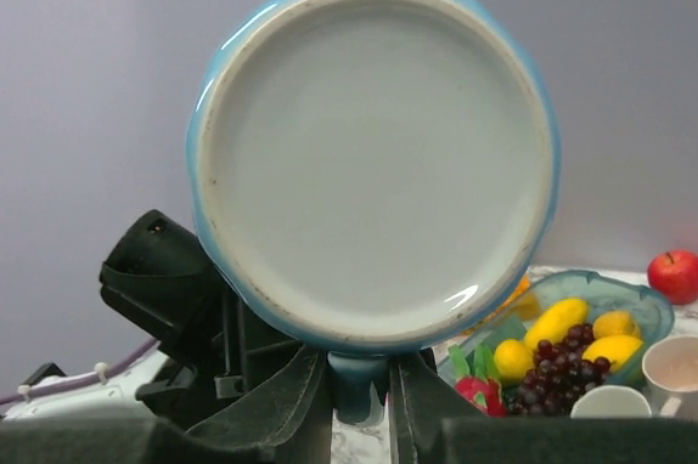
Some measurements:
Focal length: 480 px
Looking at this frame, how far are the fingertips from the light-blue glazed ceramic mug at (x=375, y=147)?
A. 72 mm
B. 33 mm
A

